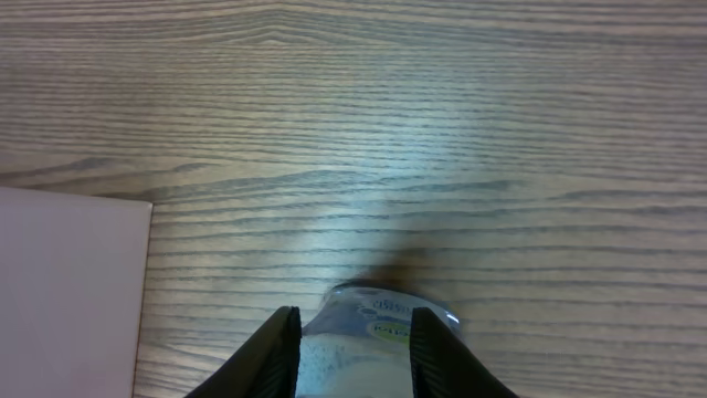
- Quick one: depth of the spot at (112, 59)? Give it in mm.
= 244
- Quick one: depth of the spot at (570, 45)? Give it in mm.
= 205
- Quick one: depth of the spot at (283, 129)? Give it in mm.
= 227
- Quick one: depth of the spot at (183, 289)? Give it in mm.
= 233
